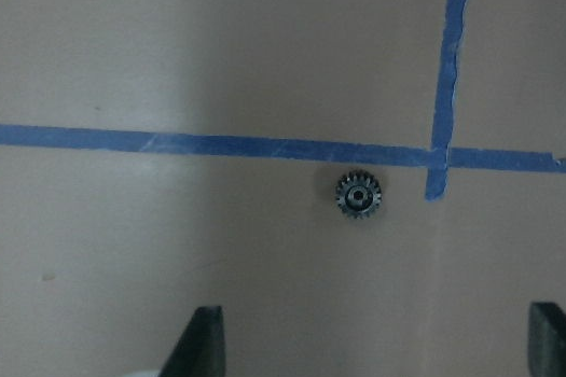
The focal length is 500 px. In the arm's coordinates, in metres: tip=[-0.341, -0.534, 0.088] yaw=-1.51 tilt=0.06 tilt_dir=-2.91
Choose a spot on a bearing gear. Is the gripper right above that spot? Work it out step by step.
Bearing gear: at (358, 192)
Going straight down, the gripper lands at: (358, 219)
Error right in the picture ≈ 0.000 m
Error up in the picture ≈ 0.015 m
Picture right, in the arm's axes = (cos(yaw), sin(yaw)) = (cos(-1.51), sin(-1.51)) = (0.061, -0.998)
Picture up, in the arm's axes = (-sin(yaw), cos(yaw)) = (0.998, 0.061)
Move = error right × picture right + error up × picture up = 0.000 × (0.061, -0.998) + 0.015 × (0.998, 0.061) = (0.015, 0.001) m
Goal = tip + move = (-0.341, -0.534) + (0.015, 0.001) = (-0.326, -0.533) m
Distance to move = √(0.015² + 0.001²) = 0.015 m
Lined up (within 0.02 m)? 0.015 < 0.02, so yes
